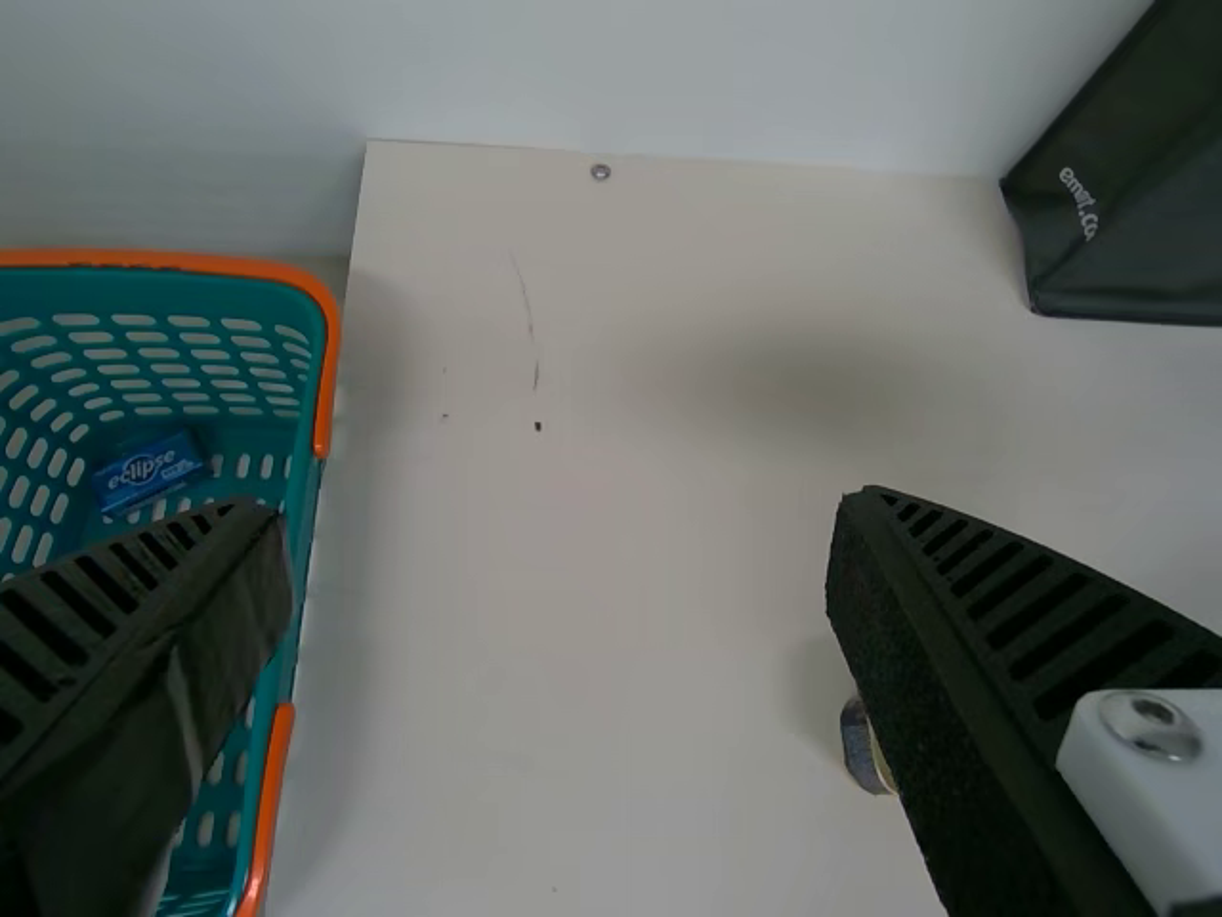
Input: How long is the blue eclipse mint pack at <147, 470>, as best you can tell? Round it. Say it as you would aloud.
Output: Eight centimetres.
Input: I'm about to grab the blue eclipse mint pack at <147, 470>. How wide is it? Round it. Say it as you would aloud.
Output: Four centimetres.
